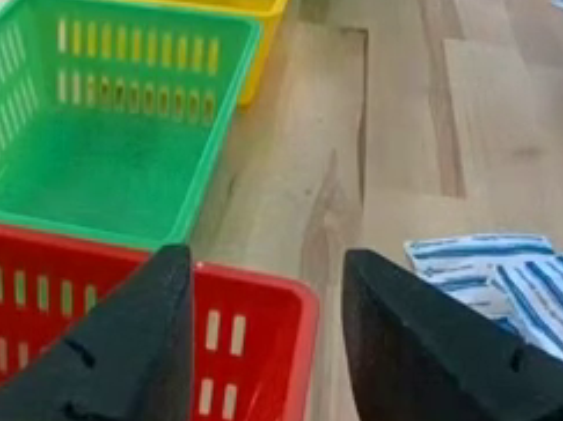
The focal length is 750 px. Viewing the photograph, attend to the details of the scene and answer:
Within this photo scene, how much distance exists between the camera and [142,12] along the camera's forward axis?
1.100 feet

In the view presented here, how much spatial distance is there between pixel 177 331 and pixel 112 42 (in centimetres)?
28.9

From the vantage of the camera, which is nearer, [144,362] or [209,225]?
[144,362]

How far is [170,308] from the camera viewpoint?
0.084 metres

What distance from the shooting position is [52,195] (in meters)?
0.327

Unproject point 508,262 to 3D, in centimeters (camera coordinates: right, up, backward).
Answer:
(8.7, -2.0, -30.4)

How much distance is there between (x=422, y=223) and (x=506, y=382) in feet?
0.893

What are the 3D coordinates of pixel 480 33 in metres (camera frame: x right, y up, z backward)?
(0.125, 0.114, -0.485)

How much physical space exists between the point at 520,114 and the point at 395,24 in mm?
110

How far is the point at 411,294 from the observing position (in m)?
0.092

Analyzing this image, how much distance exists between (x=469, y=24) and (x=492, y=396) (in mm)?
456

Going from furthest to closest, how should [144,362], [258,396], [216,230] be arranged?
[216,230] → [258,396] → [144,362]

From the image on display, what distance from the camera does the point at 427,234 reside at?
334 millimetres

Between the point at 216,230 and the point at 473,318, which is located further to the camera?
the point at 216,230

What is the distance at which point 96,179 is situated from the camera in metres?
0.337

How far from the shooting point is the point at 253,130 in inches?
14.96

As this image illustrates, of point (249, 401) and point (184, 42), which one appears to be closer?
point (249, 401)

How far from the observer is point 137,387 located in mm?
66

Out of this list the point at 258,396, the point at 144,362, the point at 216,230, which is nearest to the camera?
the point at 144,362

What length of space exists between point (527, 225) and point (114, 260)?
0.668 ft

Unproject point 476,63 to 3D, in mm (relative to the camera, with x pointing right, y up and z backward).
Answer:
(115, 88, -455)

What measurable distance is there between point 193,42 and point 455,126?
0.483 feet

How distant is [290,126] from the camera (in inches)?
15.23
